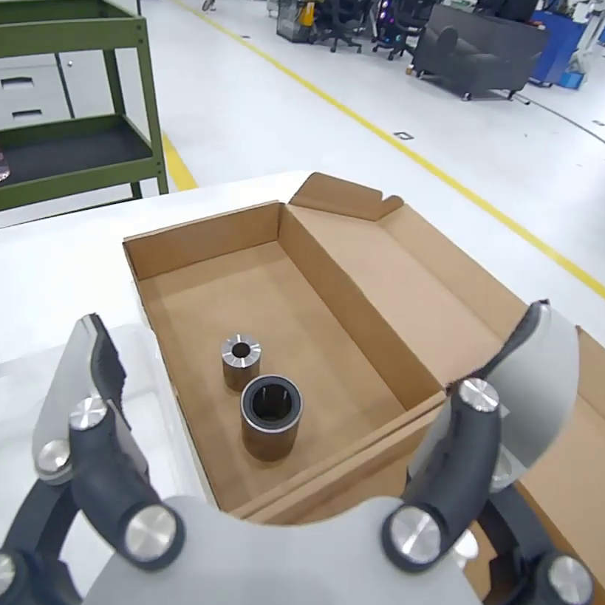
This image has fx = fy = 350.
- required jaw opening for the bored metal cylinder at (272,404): 4.6 centimetres
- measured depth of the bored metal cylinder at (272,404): 30.9 centimetres
